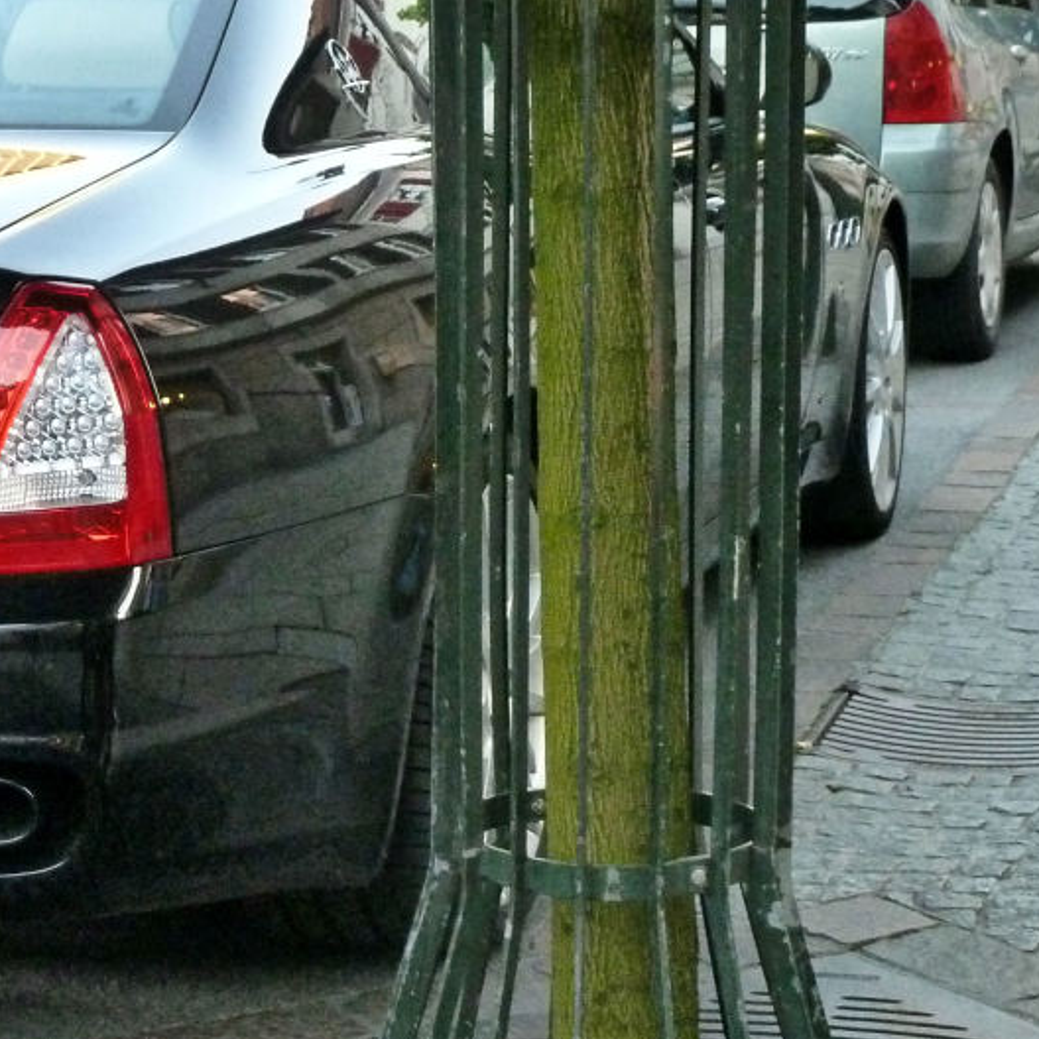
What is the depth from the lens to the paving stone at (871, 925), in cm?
425.4
